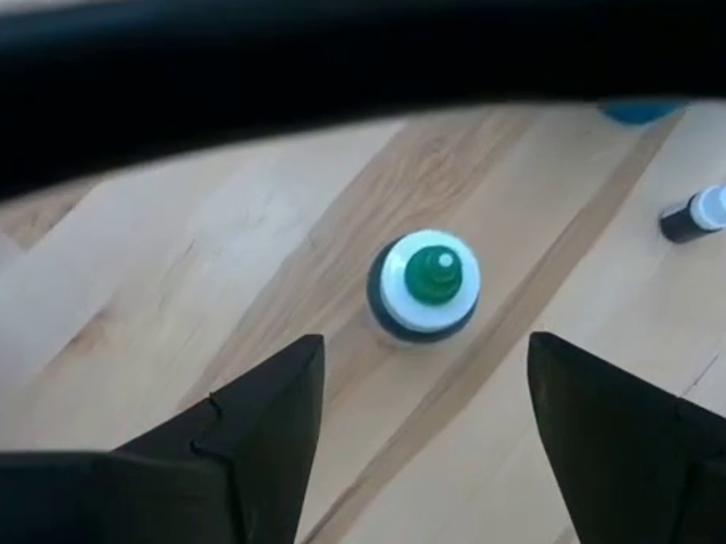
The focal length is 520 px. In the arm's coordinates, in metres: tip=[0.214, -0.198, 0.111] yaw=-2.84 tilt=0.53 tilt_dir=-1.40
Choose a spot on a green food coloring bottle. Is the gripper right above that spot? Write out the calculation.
Green food coloring bottle: at (427, 286)
Going straight down, the gripper lands at: (387, 360)
Error right in the image ≈ 0.003 m
Error up in the image ≈ 0.019 m
Image right, in the arm's axes = (cos(yaw), sin(yaw)) = (cos(-2.84), sin(-2.84)) = (-0.955, -0.297)
Image up, in the arm's axes = (-sin(yaw), cos(yaw)) = (0.297, -0.955)
Move = error right * image right + error up * image up = 0.003 * (-0.955, -0.297) + 0.019 * (0.297, -0.955) = (0.003, -0.019) m
Goal = tip + move = (0.214, -0.198) + (0.003, -0.019) = (0.217, -0.217) m
Length of the move = sqrt(0.003^2 + (-0.019)^2) = 0.019 m
Lined up (within 0.02 m)? 0.019 < 0.02, so yes
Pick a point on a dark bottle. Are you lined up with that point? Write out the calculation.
Dark bottle: at (709, 211)
Going straight down, the gripper lands at: (387, 360)
Error right in the image ≈ 0.132 m
Error up in the image ≈ 0.060 m
Image right, in the arm's axes = (cos(yaw), sin(yaw)) = (cos(-2.84), sin(-2.84)) = (-0.955, -0.297)
Image up, in the arm's axes = (-sin(yaw), cos(yaw)) = (0.297, -0.955)
Move = error right * image right + error up * image up = 0.132 * (-0.955, -0.297) + 0.060 * (0.297, -0.955) = (-0.108, -0.097) m
Goal = tip + move = (0.214, -0.198) + (-0.108, -0.097) = (0.106, -0.295) m
Length of the move = sqrt((-0.108)^2 + (-0.097)^2) = 0.145 m
Lined up (within 0.02 m)? 0.145 >= 0.02, so no
